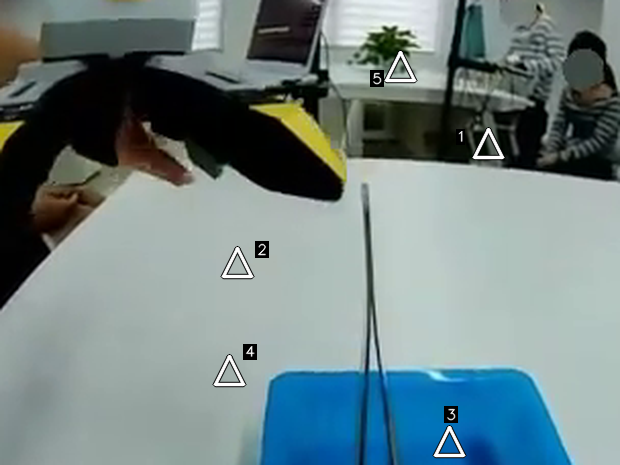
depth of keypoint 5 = 285.4cm.
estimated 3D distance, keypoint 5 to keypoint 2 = 283.8cm.
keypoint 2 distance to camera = 37.8cm.
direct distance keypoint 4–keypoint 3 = 13.8cm.
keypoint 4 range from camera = 25.5cm.
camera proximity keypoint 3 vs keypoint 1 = Keypoint 3.
